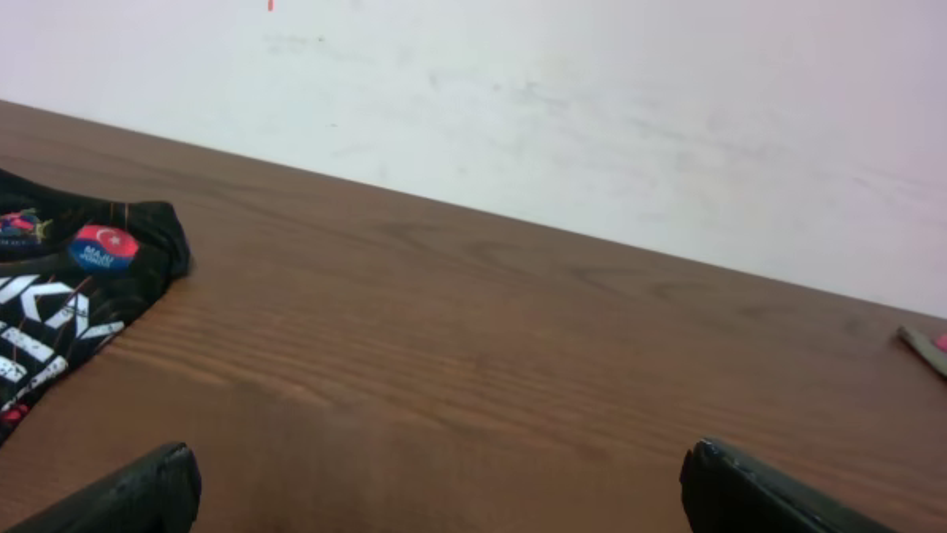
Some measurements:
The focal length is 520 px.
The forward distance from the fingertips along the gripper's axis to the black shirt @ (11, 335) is 162 millimetres.
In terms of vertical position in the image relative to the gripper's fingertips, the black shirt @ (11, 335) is further up.
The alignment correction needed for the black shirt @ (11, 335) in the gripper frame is 230 millimetres to the left and 71 millimetres down.
